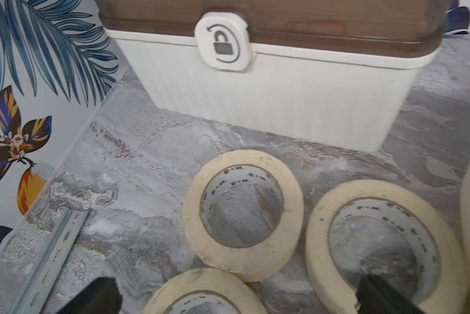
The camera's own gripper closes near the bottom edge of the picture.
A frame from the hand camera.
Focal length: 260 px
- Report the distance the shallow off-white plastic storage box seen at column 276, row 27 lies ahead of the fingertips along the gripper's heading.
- That'd be 17.5 cm.
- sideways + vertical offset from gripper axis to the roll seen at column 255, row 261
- The in-plane displacement from the gripper axis to the roll seen at column 255, row 261 amounts to 1.4 cm right and 9.1 cm down.
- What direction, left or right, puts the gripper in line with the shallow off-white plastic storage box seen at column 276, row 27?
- The answer is right.
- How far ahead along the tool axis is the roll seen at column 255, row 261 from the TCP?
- 9.0 cm in the pointing direction.
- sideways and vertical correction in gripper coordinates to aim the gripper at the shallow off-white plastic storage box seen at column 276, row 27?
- It's 3.2 cm right and 6.9 cm up in the gripper's frame.
